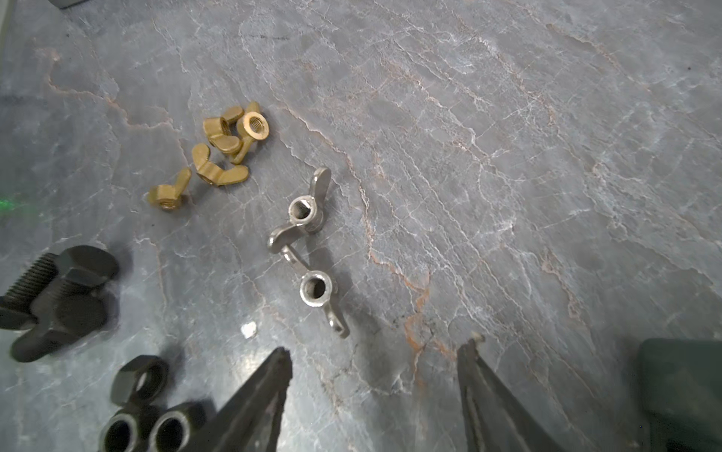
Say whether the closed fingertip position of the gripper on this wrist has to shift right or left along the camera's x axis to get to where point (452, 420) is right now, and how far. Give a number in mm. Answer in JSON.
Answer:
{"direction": "right", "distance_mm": 41}

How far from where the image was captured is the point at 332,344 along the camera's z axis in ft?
0.457

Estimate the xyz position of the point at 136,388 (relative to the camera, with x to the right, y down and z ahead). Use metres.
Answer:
(-0.115, 0.078, 0.127)

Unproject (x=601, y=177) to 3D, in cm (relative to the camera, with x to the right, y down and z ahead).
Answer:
(14.1, -2.3, 15.3)

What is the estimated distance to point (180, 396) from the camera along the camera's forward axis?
0.140m

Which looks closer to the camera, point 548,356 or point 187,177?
point 548,356

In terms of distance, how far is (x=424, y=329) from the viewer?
13.7cm

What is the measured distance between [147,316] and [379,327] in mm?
143

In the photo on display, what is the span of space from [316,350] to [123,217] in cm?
16.6

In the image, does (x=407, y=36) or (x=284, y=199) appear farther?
(x=407, y=36)

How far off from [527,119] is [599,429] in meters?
0.162

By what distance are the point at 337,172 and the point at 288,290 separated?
77 mm

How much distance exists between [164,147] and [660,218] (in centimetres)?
33.0

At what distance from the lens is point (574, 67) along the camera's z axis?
0.589ft

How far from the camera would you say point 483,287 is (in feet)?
0.461

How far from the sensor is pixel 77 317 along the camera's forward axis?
0.144m

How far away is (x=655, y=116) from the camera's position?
0.162 meters

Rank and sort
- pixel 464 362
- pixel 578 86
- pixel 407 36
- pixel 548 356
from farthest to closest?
1. pixel 407 36
2. pixel 578 86
3. pixel 548 356
4. pixel 464 362

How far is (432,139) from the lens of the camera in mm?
174

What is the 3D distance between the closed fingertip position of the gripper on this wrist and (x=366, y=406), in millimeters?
50

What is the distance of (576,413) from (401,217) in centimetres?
12.1

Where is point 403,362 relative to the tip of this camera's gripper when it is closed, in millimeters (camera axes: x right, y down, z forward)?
(19, 19, 38)

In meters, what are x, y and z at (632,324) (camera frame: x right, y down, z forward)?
(0.134, 0.049, 0.127)

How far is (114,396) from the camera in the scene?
124 mm

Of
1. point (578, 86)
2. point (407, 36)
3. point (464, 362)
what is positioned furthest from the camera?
point (407, 36)

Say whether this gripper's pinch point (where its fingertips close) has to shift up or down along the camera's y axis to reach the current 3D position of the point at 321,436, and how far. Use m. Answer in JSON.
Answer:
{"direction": "down", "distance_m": 0.050}

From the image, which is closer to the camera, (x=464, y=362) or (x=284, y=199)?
(x=464, y=362)
